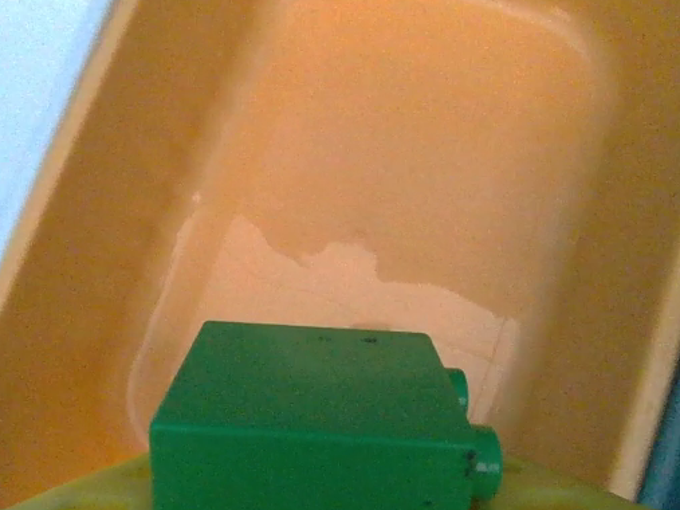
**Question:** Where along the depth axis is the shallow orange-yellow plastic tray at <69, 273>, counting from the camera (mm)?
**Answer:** approx. 151 millimetres

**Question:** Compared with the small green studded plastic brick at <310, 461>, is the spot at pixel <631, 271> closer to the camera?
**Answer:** no

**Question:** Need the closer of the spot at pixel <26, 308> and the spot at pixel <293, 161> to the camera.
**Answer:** the spot at pixel <26, 308>

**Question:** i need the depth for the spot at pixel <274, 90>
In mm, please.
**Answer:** approx. 206 millimetres

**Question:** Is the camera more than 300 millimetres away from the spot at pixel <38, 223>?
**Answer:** no

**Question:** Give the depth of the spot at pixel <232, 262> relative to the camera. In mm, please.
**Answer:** approx. 195 millimetres

